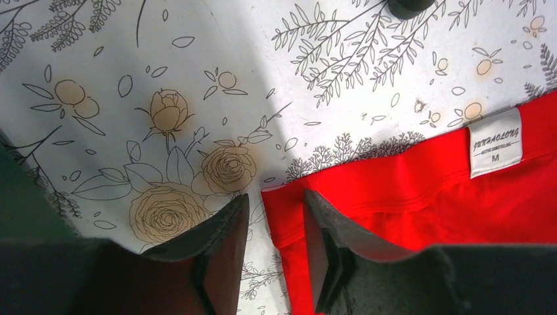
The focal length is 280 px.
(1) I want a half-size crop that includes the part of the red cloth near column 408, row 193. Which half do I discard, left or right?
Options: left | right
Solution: left
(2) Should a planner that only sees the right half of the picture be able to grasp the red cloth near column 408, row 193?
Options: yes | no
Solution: yes
